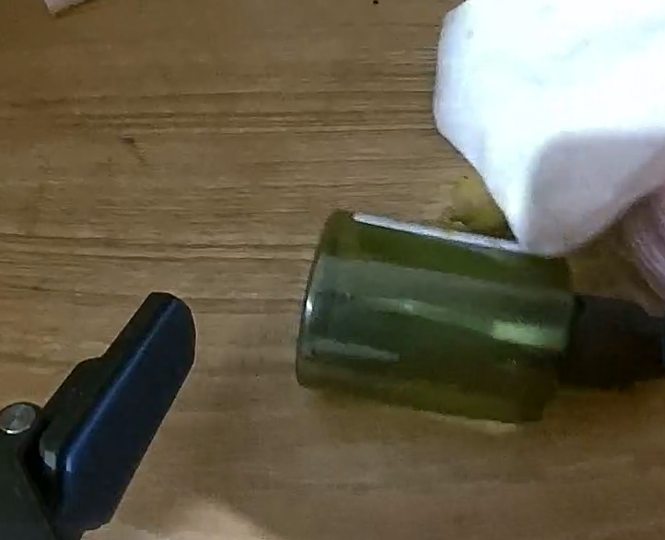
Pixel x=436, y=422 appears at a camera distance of 132 mm.
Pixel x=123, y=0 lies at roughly 216 mm from the camera.
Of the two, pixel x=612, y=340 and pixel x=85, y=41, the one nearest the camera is pixel x=612, y=340.
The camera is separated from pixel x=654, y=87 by 103 mm.
